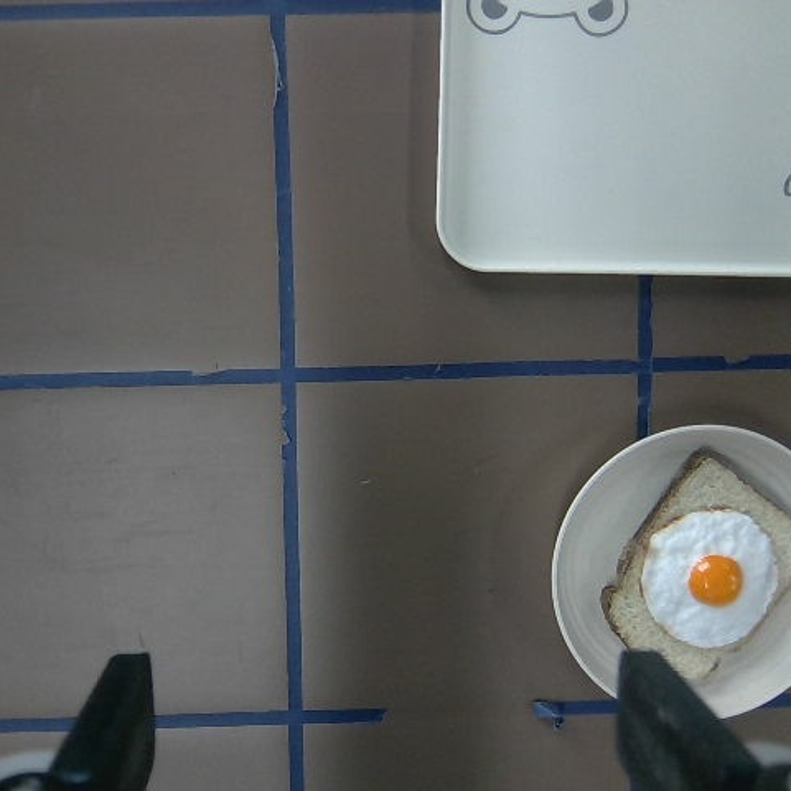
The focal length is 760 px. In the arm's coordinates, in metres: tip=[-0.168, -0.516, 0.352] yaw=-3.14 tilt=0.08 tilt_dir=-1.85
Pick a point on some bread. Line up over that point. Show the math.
Bread: pixel (707, 485)
Spot straight below the gripper: (331, 464)
Offset right in the image ≈ 0.247 m
Offset up in the image ≈ -0.017 m
Image right, in the arm's axes = (cos(yaw), sin(yaw)) = (cos(-3.14), sin(-3.14)) = (-1.000, -0.002)
Image up, in the arm's axes = (-sin(yaw), cos(yaw)) = (0.002, -1.000)
Move = offset right × image right + offset up × image up = 0.247 × (-1.000, -0.002) + (-0.017) × (0.002, -1.000) = (-0.247, 0.017) m
Target = tip + move = (-0.168, -0.516) + (-0.247, 0.017) = (-0.415, -0.499) m
Length of the move = √((-0.247)² + 0.017²) = 0.248 m
Already lined up (within 0.02 m)? 0.248 ≥ 0.02, so no
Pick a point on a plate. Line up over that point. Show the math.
Plate: pixel (623, 490)
Spot straight below the gripper: (331, 464)
Offset right in the image ≈ 0.198 m
Offset up in the image ≈ -0.021 m
Image right, in the arm's axes = (cos(yaw), sin(yaw)) = (cos(-3.14), sin(-3.14)) = (-1.000, -0.002)
Image up, in the arm's axes = (-sin(yaw), cos(yaw)) = (0.002, -1.000)
Move = offset right × image right + offset up × image up = 0.198 × (-1.000, -0.002) + (-0.021) × (0.002, -1.000) = (-0.198, 0.021) m
Target = tip + move = (-0.168, -0.516) + (-0.198, 0.021) = (-0.366, -0.495) m
Length of the move = √((-0.198)² + 0.021²) = 0.199 m
Already lined up (within 0.02 m)? 0.199 ≥ 0.02, so no
